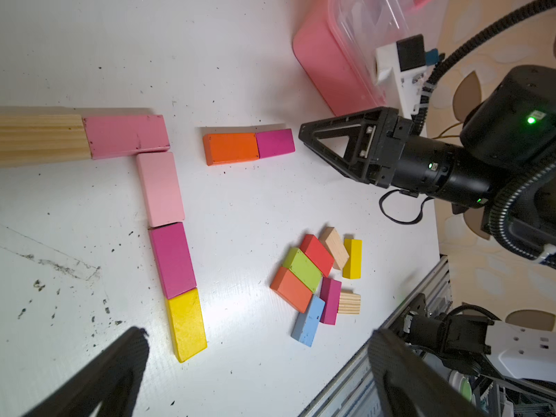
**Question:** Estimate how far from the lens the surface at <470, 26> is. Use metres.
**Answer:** 0.591 metres

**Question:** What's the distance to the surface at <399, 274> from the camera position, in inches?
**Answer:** 20.6 inches

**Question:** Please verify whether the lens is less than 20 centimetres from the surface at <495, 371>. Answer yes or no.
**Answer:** no

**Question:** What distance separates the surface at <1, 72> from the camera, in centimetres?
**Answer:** 14.6 centimetres

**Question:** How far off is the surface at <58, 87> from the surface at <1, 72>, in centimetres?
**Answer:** 3.0 centimetres

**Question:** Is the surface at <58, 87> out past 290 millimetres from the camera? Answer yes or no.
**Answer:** no

